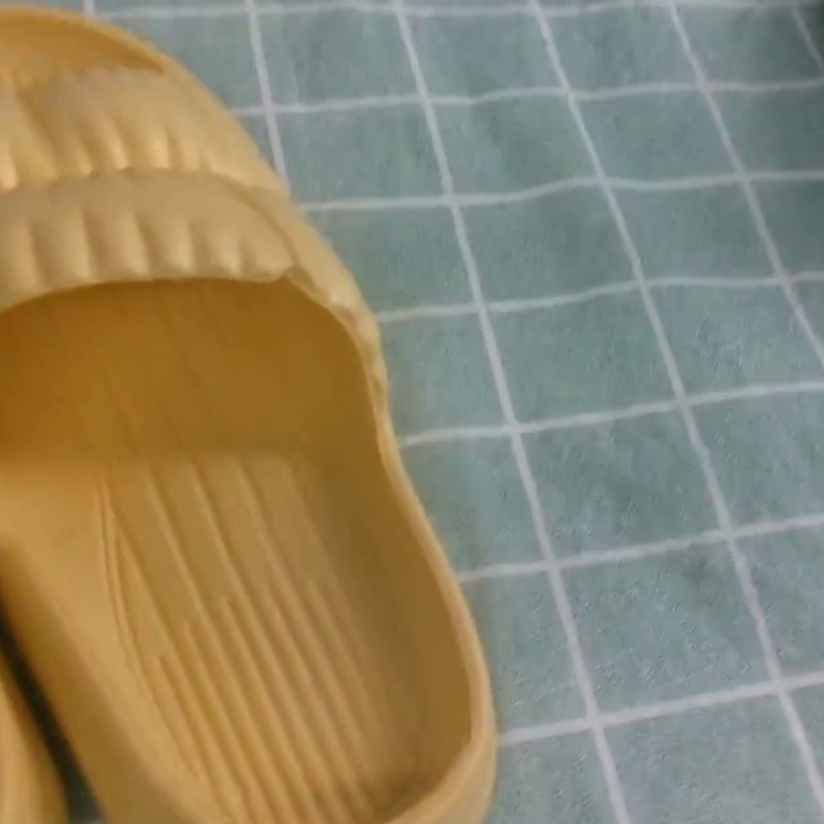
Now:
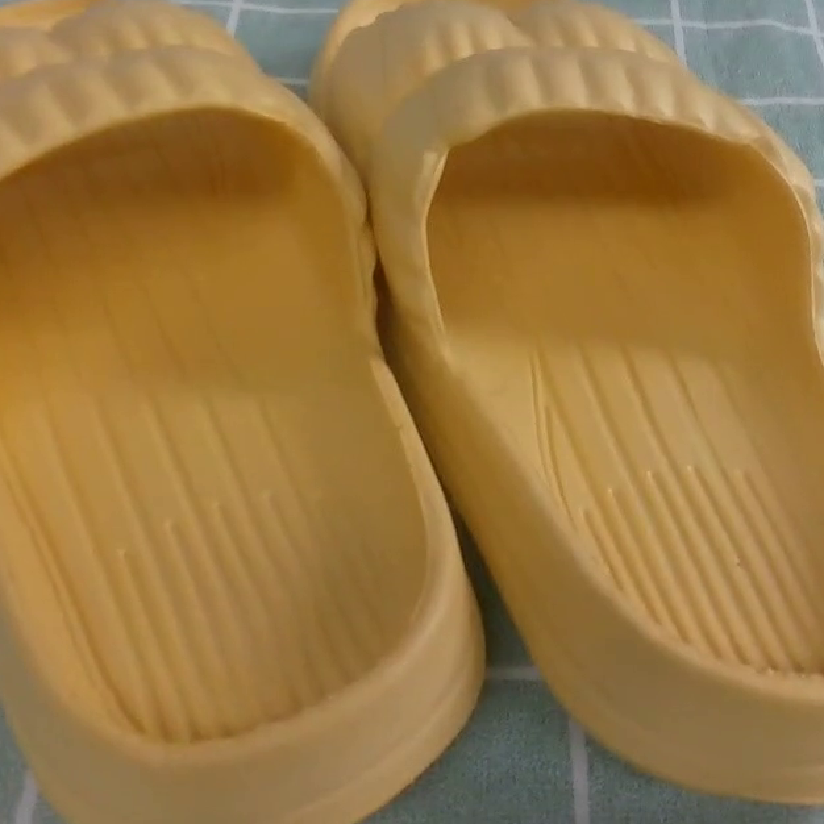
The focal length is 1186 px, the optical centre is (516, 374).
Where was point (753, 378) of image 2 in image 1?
[324, 476]
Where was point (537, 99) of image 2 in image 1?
[36, 280]
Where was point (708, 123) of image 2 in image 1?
[234, 267]
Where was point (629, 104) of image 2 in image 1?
[143, 266]
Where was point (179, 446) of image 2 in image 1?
out of view
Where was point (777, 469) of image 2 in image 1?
[345, 578]
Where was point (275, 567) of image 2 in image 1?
out of view
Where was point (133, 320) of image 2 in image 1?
out of view
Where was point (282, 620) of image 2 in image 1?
out of view
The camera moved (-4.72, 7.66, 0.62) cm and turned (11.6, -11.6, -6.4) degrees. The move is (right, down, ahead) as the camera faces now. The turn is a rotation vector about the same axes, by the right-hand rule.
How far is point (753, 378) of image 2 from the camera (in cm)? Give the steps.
Match in image 1: (324, 476)
Lens distortion: small
Without the rotation = (324, 476) rotated by (-11.6, 11.6, 6.4) degrees = (539, 713)
Disparity in y = 713 - 378 = 335 px
Pixels from centre = 713 - 374 = 339 px
Depth = (focal length * move down - pixels from centre * move ahead) / disparity = (1186 * 7.66 - 339 * 0.62) / 335 = (9084.76 - 210.18) / 335 = 8874.58 / 335 = 26.5 cm
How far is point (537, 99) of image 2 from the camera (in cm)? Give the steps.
Match in image 1: (36, 280)
Lens distortion: small
Without the rotation = (36, 280) rotated by (-11.6, 11.6, 6.4) degrees = (297, 483)
Disparity in y = 483 - 99 = 384 px
Pixels from centre = 483 - 374 = 109 px
Depth = (focal length * move down - pixels from centre * move ahead) / disparity = (1186 * 7.66 - 109 * 0.62) / 384 = (9084.76 - 67.58) / 384 = 9017.18 / 384 = 23.5 cm
